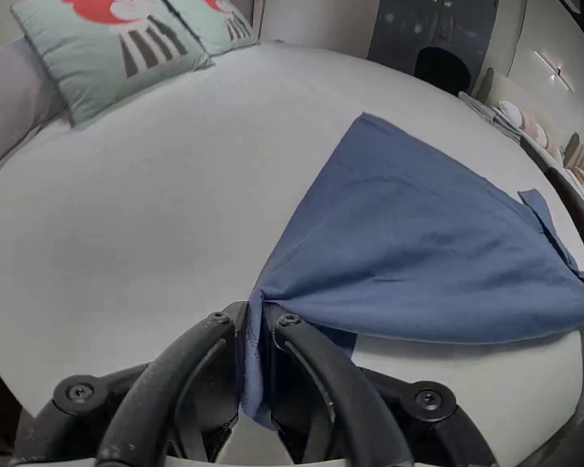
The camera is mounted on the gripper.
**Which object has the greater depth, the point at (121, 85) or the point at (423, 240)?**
The point at (121, 85)

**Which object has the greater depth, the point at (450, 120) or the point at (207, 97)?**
The point at (450, 120)

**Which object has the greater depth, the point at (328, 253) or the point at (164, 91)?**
The point at (164, 91)

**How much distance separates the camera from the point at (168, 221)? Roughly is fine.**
18 cm

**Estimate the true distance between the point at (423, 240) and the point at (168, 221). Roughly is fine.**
23 cm

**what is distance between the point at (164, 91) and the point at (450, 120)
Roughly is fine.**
75 cm

